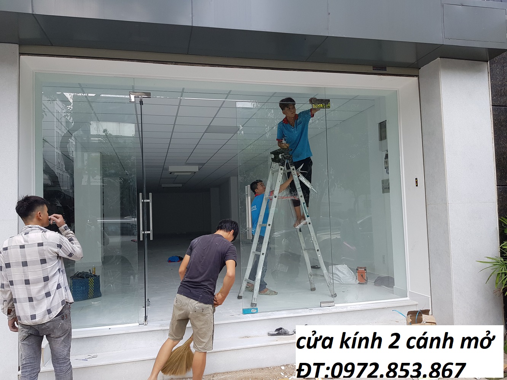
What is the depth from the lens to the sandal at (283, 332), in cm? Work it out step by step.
Edges: (267, 332), (295, 331)
Actual span across the line of sight ≈ 28.2 cm
Span in the image = √((295 − 267)² + (332 − 331)²) = 28 px
Focal length ≈ 380 px
Distance from the camera = focal length × actual span / span in the image = 380 × 28.2 / 28 = 382.7 cm
